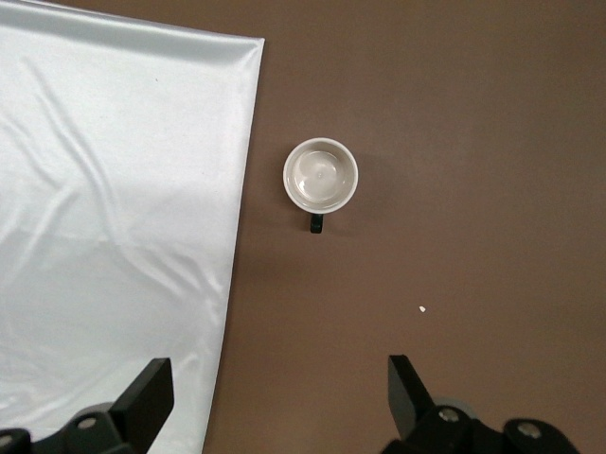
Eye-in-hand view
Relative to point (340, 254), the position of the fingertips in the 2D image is lower.
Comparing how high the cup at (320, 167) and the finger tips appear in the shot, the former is higher.
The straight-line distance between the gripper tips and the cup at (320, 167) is 41.1cm.
